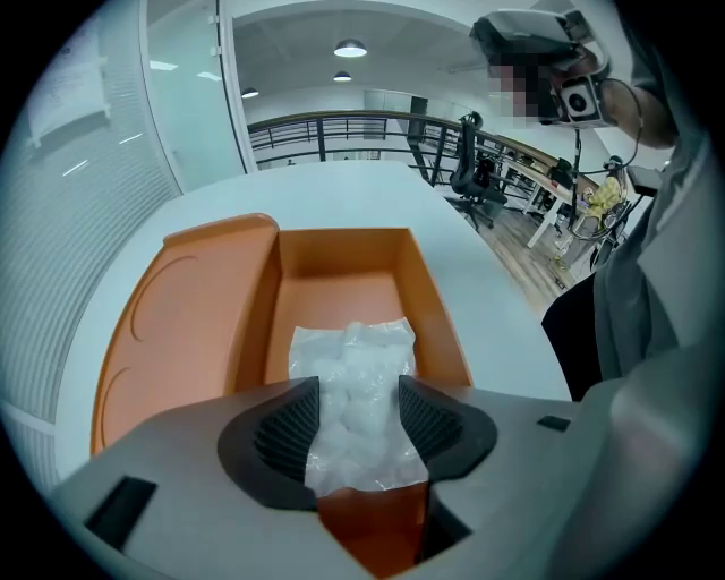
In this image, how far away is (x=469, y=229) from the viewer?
0.874ft

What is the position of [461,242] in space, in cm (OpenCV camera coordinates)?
(15.2, -7.3, 24.1)

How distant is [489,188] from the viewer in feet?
4.131

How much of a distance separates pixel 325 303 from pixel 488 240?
1941 millimetres

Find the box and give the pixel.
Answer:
[436, 305]

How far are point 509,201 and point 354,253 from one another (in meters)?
3.442

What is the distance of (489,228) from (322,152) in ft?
6.462

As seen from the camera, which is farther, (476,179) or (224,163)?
(476,179)

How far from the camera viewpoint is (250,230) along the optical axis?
0.450 ft

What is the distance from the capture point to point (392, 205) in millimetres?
301

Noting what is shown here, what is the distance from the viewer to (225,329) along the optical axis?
86 mm

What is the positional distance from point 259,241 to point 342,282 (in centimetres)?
9.3

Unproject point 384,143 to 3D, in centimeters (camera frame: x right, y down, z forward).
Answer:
(35.4, -252.6, 239.6)

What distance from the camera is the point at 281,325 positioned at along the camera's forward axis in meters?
0.152

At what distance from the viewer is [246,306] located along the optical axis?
9.9cm

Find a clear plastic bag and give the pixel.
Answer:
(356,368)

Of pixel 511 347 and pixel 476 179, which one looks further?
pixel 476 179

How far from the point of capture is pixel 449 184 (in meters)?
1.884
